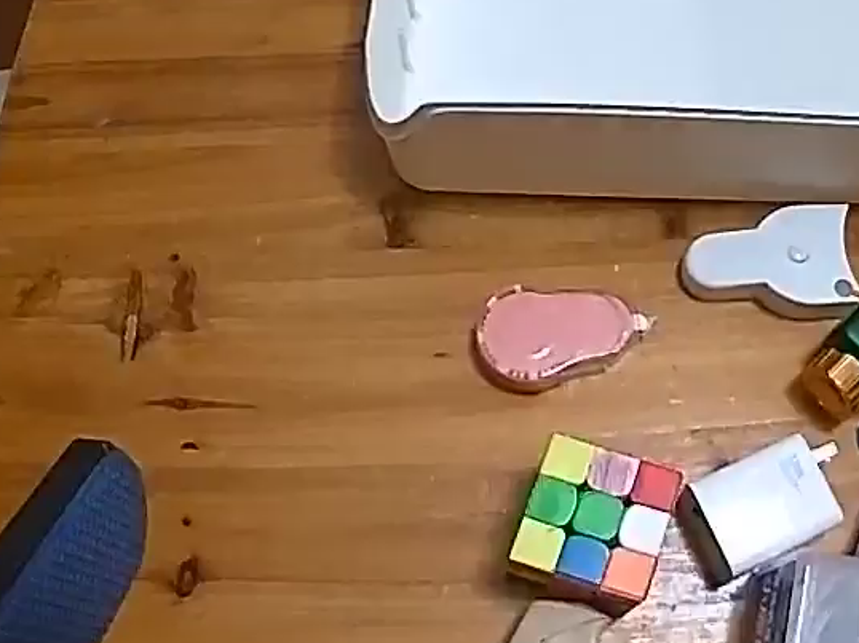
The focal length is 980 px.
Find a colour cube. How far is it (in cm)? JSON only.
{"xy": [596, 509], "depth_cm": 35.2}
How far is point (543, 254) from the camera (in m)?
0.467
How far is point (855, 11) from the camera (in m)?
0.552
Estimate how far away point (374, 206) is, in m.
0.479
